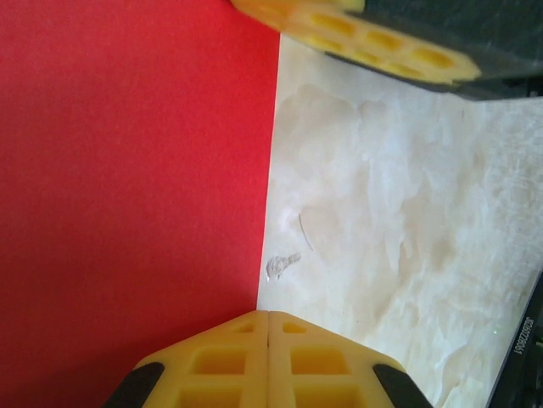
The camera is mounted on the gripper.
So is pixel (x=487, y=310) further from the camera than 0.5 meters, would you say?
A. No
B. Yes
A.
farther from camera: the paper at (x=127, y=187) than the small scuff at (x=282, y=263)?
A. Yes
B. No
B.
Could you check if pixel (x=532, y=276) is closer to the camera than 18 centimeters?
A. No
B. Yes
A.
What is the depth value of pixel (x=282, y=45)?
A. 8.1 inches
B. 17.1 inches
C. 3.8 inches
C.
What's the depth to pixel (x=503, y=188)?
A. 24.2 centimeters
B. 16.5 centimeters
A.
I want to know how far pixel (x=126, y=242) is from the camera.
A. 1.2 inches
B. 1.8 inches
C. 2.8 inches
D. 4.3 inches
C.
